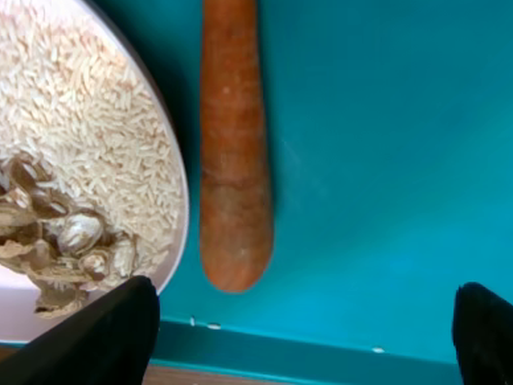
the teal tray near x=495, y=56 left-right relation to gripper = Right.
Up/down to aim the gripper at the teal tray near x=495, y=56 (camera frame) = Up.
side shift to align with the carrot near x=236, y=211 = Left: 1 inch.
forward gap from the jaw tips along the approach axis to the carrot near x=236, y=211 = 2 inches.
